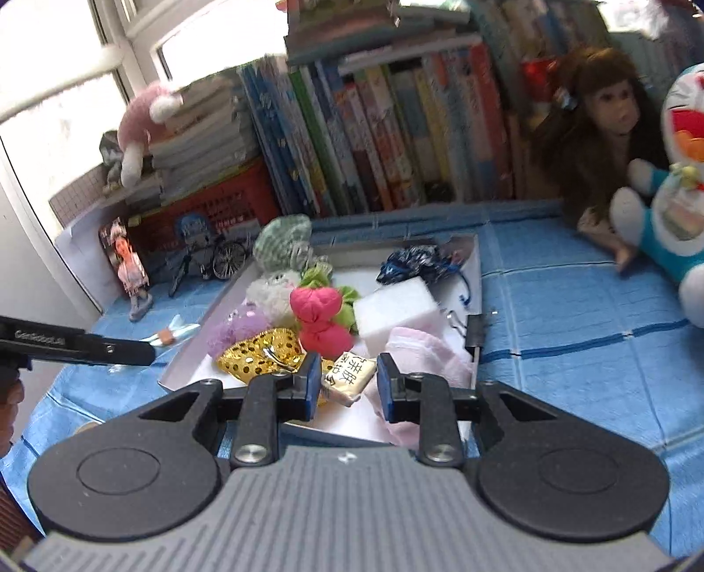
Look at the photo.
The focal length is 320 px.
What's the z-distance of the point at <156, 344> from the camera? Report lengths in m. Around 0.217 metres.
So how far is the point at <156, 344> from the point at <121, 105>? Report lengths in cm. Around 75.1 centimetres.
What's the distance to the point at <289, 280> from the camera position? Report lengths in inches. Around 14.0 inches.
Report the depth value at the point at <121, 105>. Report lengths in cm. Around 59.4 centimetres.
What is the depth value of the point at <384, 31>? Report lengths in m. Around 0.343 metres.
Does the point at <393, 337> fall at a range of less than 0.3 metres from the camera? Yep.
